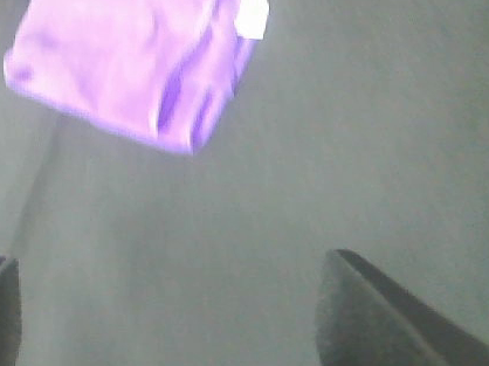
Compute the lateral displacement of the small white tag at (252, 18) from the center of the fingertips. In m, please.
0.07 m right

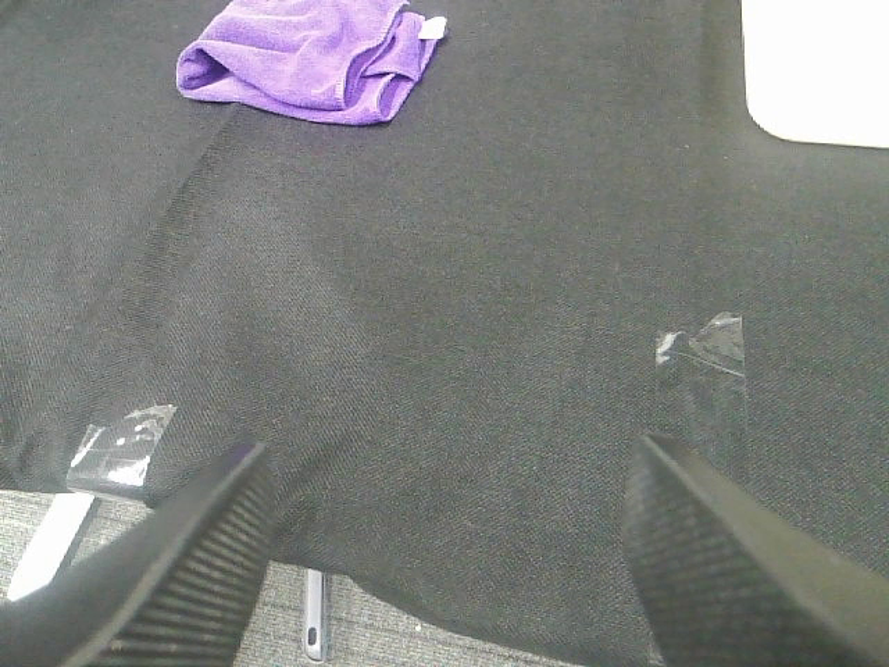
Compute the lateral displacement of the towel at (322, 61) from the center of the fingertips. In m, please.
0.08 m left

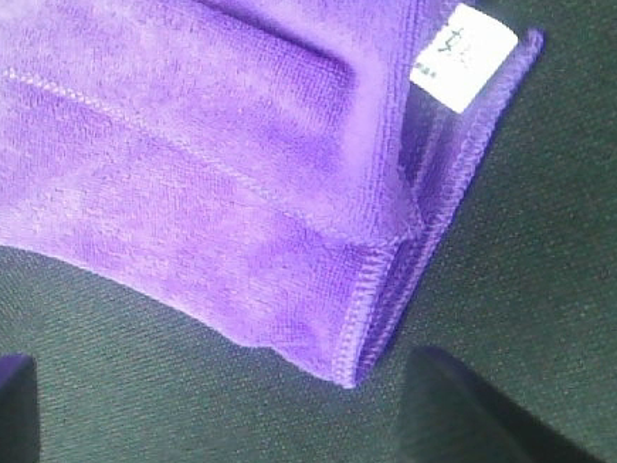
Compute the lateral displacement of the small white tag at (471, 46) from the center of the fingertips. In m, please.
0.07 m right

